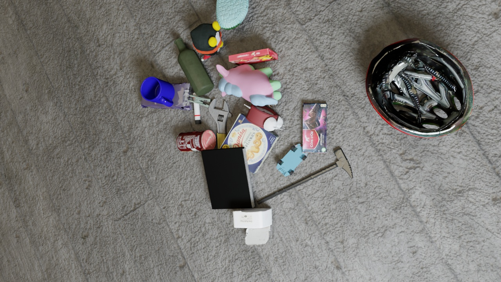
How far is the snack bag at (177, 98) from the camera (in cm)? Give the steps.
Edges: (140, 103), (191, 103)
Actual size ~ 18.1 cm
Apparent size = 191 - 140 = 51 px
Focal length ~ 360 px
Depth = focal length * actual size / apparent size = 360 * 18.1 / 51 = 127.8 cm
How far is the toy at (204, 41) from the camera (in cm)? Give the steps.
Edges: (200, 24), (215, 54)
Actual size ~ 11.1 cm
Apparent size = sqrt((215 - 200)**2 + (54 - 24)**2) = 34 px
Depth = focal length * actual size / apparent size = 360 * 11.1 / 34 = 117.5 cm
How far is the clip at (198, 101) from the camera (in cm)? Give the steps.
Edges: (188, 97), (210, 101)
Actual size ~ 7.7 cm
Apparent size = sqrt((210 - 188)**2 + (101 - 97)**2) = 22 px
Depth = focal length * actual size / apparent size = 360 * 7.7 / 22 = 126.0 cm
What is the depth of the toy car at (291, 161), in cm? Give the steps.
Edges: (301, 146), (278, 171)
Actual size ~ 10.6 cm
Apparent size = sqrt((301 - 278)**2 + (171 - 146)**2) = 34 px
Depth = focal length * actual size / apparent size = 360 * 10.6 / 34 = 112.2 cm
